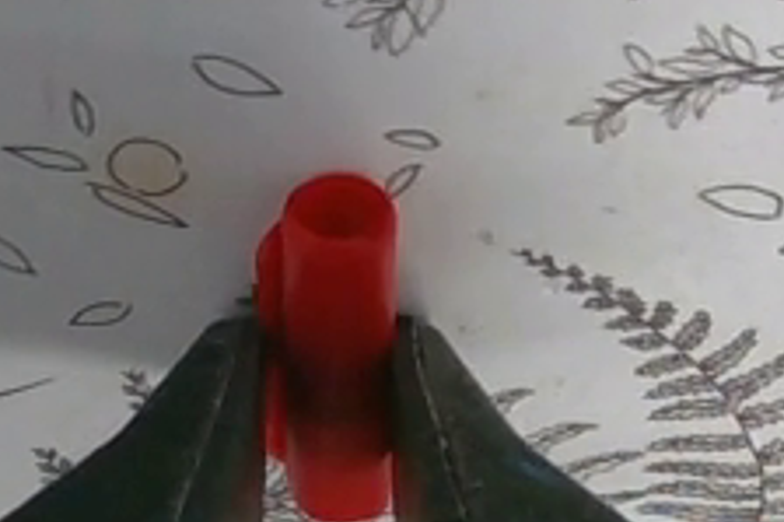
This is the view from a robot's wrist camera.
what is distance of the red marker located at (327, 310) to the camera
0.136 m

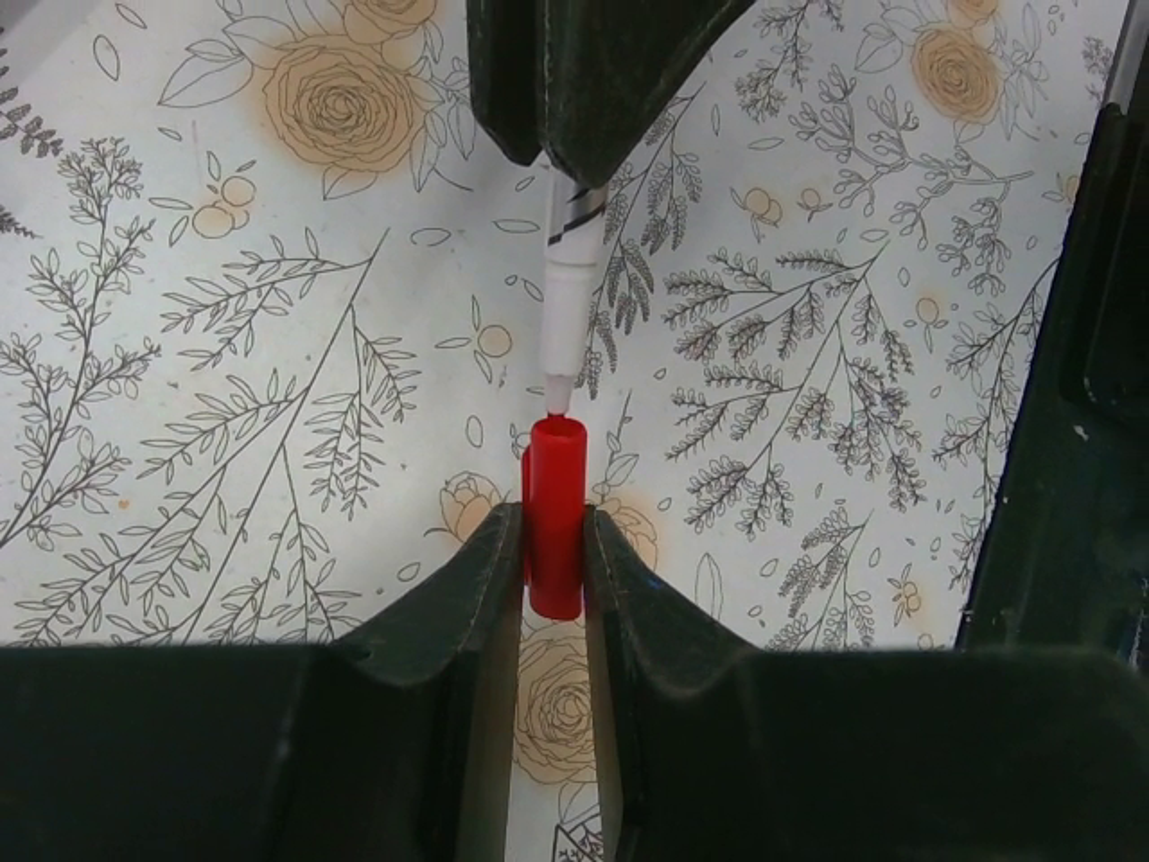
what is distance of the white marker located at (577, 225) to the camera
0.114 m

